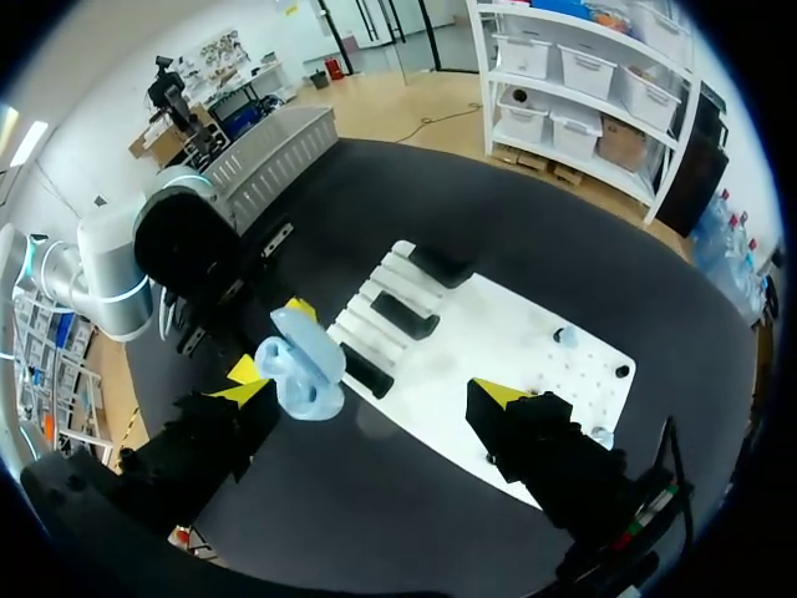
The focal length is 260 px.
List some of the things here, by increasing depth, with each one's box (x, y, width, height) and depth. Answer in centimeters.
plastic water bottle: [254, 308, 91, 113], 11.3 cm
white pegboard tray: [329, 242, 307, 265], 22.2 cm
gray plastic crate: [204, 106, 135, 127], 36.5 cm
white storage bin: [497, 87, 52, 56], 106.8 cm
cardboard box: [553, 163, 31, 23], 113.3 cm
cardboard box: [518, 151, 31, 21], 124.5 cm
cardboard box: [492, 145, 29, 19], 134.3 cm

